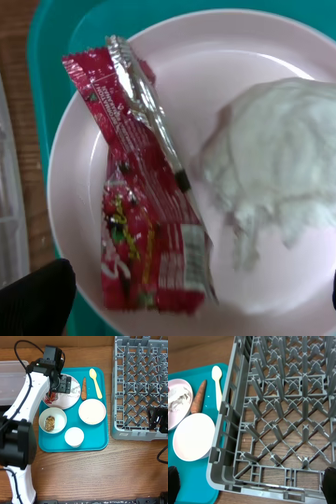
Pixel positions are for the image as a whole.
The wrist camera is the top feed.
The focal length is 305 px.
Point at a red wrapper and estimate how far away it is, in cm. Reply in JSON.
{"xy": [139, 215], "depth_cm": 15.8}
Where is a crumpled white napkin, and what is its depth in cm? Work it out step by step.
Position in the image: (307, 168)
Endpoints: (299, 77), (330, 227)
Size in pixels = √((330 − 299)² + (227 − 77)²) = 153 px
Real size ≈ 7.3 cm
Distance = focal length × real size / size in pixels = 305 × 7.3 / 153 = 14.6 cm
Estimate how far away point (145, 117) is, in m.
0.136
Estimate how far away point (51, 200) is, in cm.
15.6
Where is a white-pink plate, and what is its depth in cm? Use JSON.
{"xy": [280, 47], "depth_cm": 15.6}
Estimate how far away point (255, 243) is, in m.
0.172
